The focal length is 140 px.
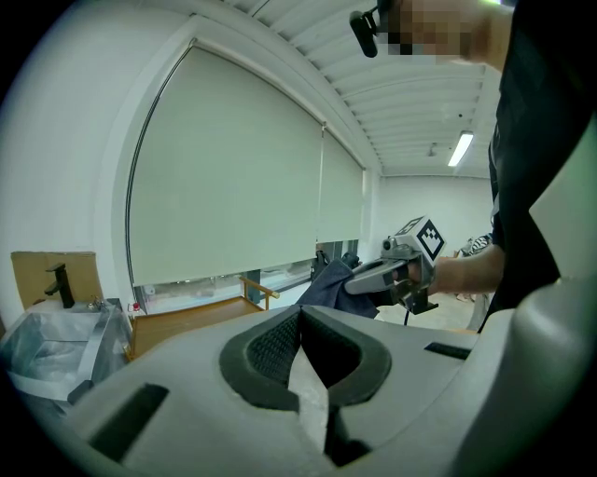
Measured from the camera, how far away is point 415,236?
193mm

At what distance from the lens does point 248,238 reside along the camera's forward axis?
1048mm

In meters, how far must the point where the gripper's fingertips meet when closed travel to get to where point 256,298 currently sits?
1.25

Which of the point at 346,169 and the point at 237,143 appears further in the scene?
the point at 346,169

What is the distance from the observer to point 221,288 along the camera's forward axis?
4.014 feet

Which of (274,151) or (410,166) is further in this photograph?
(410,166)

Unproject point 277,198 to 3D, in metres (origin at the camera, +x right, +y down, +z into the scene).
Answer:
(-0.190, -0.327, 1.222)

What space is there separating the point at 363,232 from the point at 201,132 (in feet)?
10.43

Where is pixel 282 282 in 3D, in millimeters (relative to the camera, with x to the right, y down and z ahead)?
(-199, 562, 1620)

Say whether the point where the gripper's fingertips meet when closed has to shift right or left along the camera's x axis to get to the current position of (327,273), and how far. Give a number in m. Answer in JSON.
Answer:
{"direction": "right", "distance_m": 0.035}

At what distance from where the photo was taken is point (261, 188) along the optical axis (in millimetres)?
1093

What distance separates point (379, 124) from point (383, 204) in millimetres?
1982

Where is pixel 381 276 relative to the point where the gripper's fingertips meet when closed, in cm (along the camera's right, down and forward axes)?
(12.2, 1.0, 8.8)

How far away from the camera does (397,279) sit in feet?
0.66

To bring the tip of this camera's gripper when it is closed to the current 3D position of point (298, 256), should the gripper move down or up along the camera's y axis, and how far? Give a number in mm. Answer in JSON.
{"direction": "down", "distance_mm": 171}

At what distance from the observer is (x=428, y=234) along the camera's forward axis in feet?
0.61

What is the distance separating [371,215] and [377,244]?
30.87 inches

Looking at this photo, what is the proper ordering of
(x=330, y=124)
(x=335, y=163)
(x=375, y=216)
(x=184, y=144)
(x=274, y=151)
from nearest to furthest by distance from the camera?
(x=184, y=144) → (x=274, y=151) → (x=330, y=124) → (x=335, y=163) → (x=375, y=216)

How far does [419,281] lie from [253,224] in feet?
3.46

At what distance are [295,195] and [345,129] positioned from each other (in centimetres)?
137.9

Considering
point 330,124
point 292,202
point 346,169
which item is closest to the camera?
point 292,202

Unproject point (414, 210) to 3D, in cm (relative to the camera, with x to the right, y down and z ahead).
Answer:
(264.7, -58.6, 267.6)

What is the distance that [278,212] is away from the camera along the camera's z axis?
1243 millimetres

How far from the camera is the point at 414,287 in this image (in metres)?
0.20

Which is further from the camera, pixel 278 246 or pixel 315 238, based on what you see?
pixel 315 238

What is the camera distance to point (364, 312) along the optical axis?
20.6cm

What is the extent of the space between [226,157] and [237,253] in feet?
2.29
